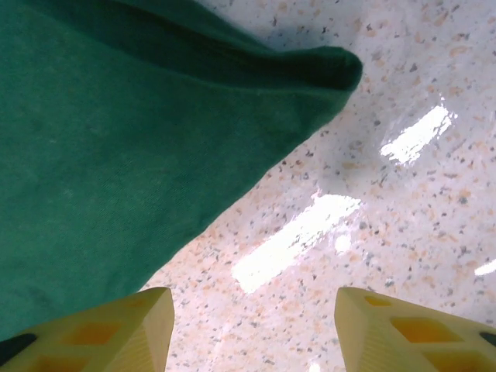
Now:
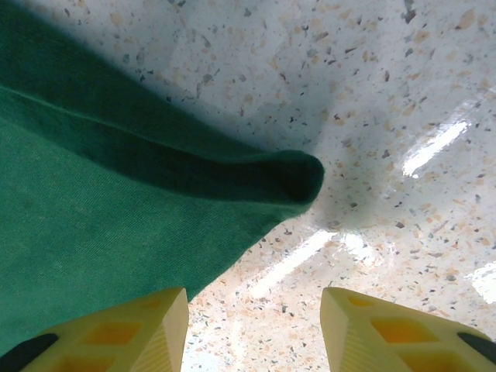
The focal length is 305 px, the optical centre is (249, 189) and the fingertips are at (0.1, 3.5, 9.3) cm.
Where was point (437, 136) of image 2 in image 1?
[465, 47]
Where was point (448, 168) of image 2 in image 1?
[472, 83]
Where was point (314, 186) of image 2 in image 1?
[352, 81]
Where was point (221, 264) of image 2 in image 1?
[240, 186]
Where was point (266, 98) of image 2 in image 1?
[301, 7]
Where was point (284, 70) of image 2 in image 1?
out of view
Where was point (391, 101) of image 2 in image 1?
[424, 9]
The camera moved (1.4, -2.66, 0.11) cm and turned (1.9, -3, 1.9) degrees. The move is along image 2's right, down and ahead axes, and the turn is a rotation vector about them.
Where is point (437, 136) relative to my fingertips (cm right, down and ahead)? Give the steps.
In image 1: (465, 47)
Lens distortion: small
With the camera's turn undone = (465, 47) rotated by (-1.9, 3, -1.9) degrees = (481, 46)
Disparity in y = 46 - 136 = -90 px
Pixels from centre = 46 - 189 = -143 px
Depth = (focal length × move down - pixels from centre × move ahead) / disparity = (305 × (-2.66) - (-143) × 0.11) / (-90) = (-811.3 - (-15.73)) / (-90) = -795.57 / (-90) = 8.8 cm
Right of the camera = (x - centre x) × depth / focal length = (437 - 249) × 8.8 / 305 = 5.4 cm
Down from the camera = (y - centre y) × depth / focal length = (136 - 189) × 8.8 / 305 = -1.5 cm
From the fingertips = (right, down, depth) - fingertips = (5.4, -1.5, 8.8) - (0.1, 3.5, 9.3) = (5.3, -5.0, -0.5) cm
Would closing now pinch that exact spot? no
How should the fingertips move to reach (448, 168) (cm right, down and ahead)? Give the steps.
In image 1: (472, 83)
Lens distortion: small
With the camera's turn undone = (472, 83) rotated by (-1.9, 3, -1.9) degrees = (491, 82)
Disparity in y = 82 - 168 = -86 px
Pixels from centre = 82 - 189 = -107 px
Depth = (focal length × move down - pixels from centre × move ahead) / disparity = (305 × (-2.66) - (-107) × 0.11) / (-86) = (-811.3 - (-11.77)) / (-86) = -799.53 / (-86) = 9.3 cm
Right of the camera = (x - centre x) × depth / focal length = (448 - 249) × 9.3 / 305 = 6.1 cm
Down from the camera = (y - centre y) × depth / focal length = (168 - 189) × 9.3 / 305 = -0.6 cm
From the fingertips = (right, down, depth) - fingertips = (6.1, -0.6, 9.3) - (0.1, 3.5, 9.3) = (6.0, -4.1, 0.0) cm
Would closing now pinch that exact spot? no
